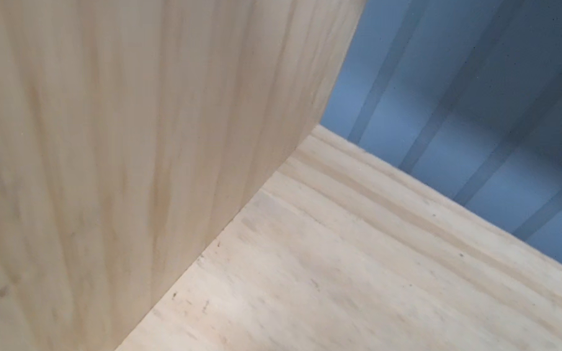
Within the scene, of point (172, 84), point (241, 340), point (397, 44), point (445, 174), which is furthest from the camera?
point (445, 174)

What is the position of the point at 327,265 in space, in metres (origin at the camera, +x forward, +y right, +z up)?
(0.158, 0.016, -0.032)

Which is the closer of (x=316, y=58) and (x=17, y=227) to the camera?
(x=17, y=227)

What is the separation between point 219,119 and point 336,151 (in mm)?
104

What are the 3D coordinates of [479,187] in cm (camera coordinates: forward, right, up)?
(40.4, 17.3, -1.3)

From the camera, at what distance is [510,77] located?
350 millimetres

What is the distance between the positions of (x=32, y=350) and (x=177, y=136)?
5.2 centimetres

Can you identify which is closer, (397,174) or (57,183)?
(57,183)

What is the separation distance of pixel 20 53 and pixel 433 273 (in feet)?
0.52

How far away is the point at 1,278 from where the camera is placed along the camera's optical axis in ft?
0.20

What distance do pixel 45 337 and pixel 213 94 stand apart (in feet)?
0.20

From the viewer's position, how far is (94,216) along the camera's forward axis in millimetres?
75

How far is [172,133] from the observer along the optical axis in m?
0.09

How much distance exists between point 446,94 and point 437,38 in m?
0.04

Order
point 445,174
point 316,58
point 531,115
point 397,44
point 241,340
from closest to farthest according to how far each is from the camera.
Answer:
point 241,340 < point 316,58 < point 531,115 < point 397,44 < point 445,174

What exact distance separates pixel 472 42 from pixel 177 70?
1.066 feet

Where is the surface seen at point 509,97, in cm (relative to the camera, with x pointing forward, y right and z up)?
(35.7, 17.0, 5.2)

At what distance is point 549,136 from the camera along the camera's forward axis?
1.169ft

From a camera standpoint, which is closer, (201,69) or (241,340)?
(201,69)

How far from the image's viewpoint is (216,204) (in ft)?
0.44

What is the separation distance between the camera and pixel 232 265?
0.482 ft

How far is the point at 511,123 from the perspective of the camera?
1.199ft

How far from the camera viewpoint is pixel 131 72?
67mm
